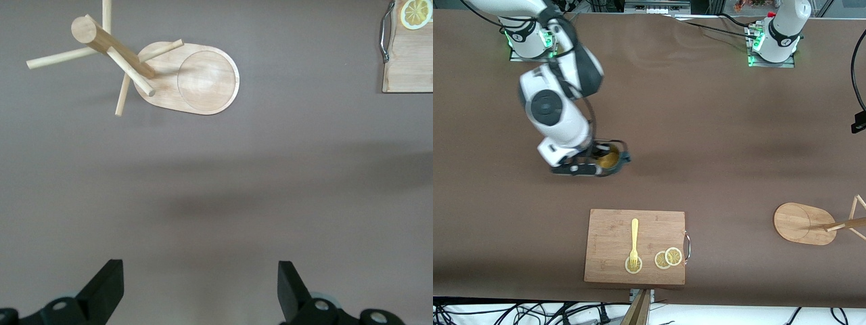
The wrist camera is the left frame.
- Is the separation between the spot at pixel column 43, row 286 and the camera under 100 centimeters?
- yes
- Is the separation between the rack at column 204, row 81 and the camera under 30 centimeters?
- no
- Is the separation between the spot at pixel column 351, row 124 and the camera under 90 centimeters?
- yes
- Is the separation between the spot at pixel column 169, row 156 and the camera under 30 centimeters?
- no
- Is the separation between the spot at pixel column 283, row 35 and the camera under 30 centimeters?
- no
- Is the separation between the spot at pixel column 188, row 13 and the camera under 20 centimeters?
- no
